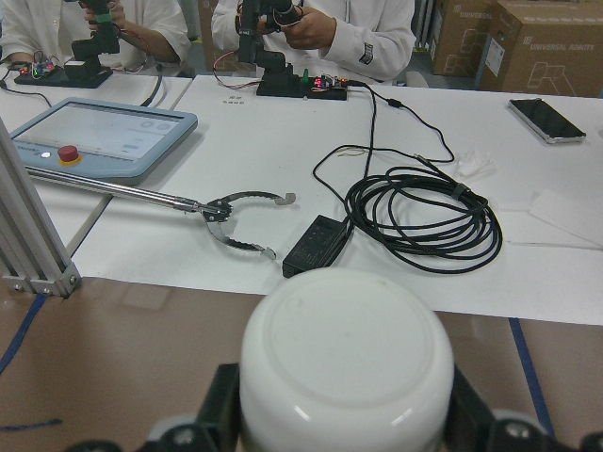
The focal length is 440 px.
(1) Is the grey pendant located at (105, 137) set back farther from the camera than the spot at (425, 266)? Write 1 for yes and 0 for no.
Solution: 1
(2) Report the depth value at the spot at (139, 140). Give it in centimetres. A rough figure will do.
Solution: 76 cm
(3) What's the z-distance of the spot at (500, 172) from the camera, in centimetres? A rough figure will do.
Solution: 76 cm
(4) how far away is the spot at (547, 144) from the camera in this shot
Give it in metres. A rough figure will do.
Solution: 0.83 m
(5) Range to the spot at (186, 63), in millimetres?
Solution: 1370 mm
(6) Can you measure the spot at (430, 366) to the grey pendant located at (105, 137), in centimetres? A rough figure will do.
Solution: 78 cm
